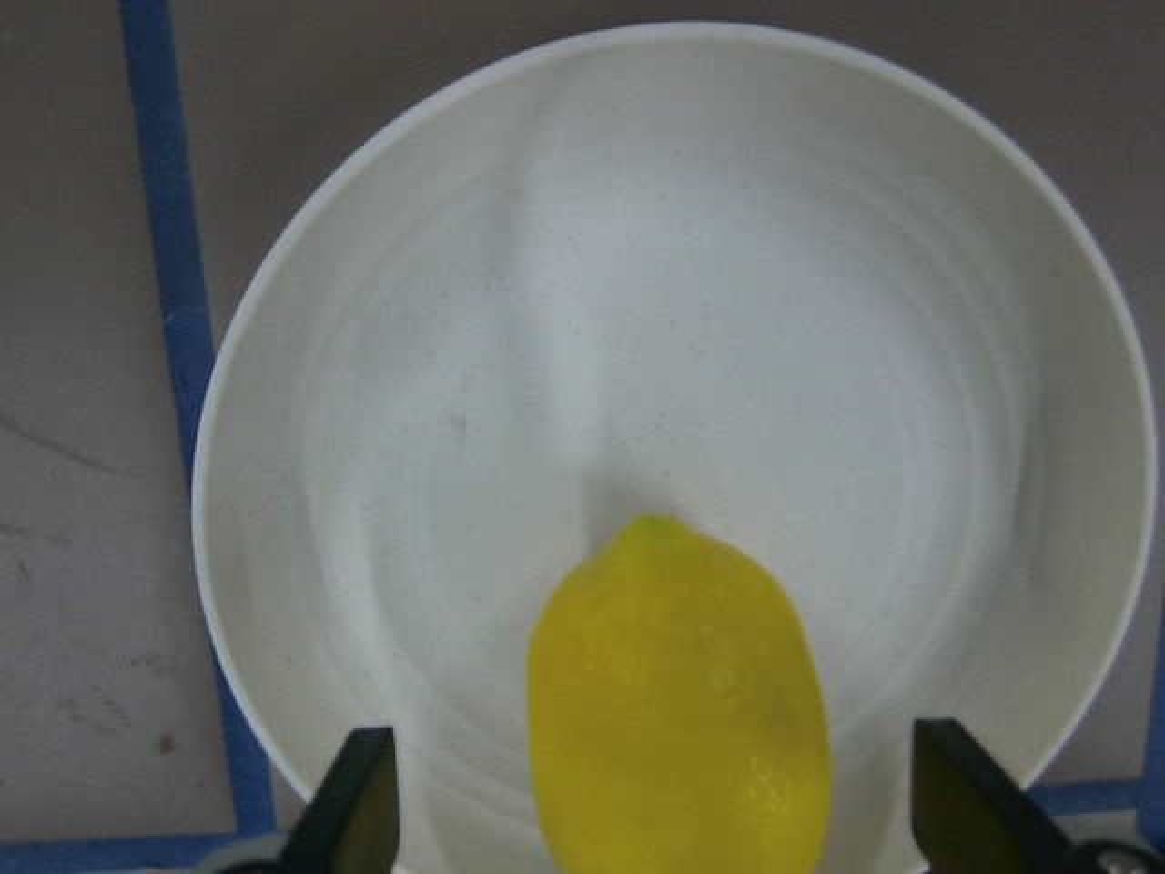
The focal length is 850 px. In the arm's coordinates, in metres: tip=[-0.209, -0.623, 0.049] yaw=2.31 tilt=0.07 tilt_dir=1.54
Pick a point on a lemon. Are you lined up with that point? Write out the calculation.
Lemon: at (681, 738)
Spot straight below the gripper: (648, 741)
Offset right in the image ≈ 0.004 m
Offset up in the image ≈ 0.007 m
Image right, in the arm's axes = (cos(yaw), sin(yaw)) = (cos(2.31), sin(2.31)) = (-0.674, 0.739)
Image up, in the arm's axes = (-sin(yaw), cos(yaw)) = (-0.739, -0.674)
Move = offset right × image right + offset up × image up = 0.004 × (-0.674, 0.739) + 0.007 × (-0.739, -0.674) = (-0.008, -0.002) m
Goal = tip + move = (-0.209, -0.623) + (-0.008, -0.002) = (-0.217, -0.625) m
Distance to move = √((-0.008)² + (-0.002)²) = 0.008 m
Lined up (within 0.02 m)? 0.008 < 0.02, so yes
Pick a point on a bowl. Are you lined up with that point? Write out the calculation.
Bowl: at (721, 277)
Spot straight below the gripper: (648, 741)
Offset right in the image ≈ 0.022 m
Offset up in the image ≈ 0.087 m
Image right, in the arm's axes = (cos(yaw), sin(yaw)) = (cos(2.31), sin(2.31)) = (-0.674, 0.739)
Image up, in the arm's axes = (-sin(yaw), cos(yaw)) = (-0.739, -0.674)
Move = offset right × image right + offset up × image up = 0.022 × (-0.674, 0.739) + 0.087 × (-0.739, -0.674) = (-0.079, -0.042) m
Goal = tip + move = (-0.209, -0.623) + (-0.079, -0.042) = (-0.288, -0.665) m
Distance to move = √((-0.079)² + (-0.042)²) = 0.089 m
Lined up (within 0.02 m)? 0.089 ≥ 0.02, so no
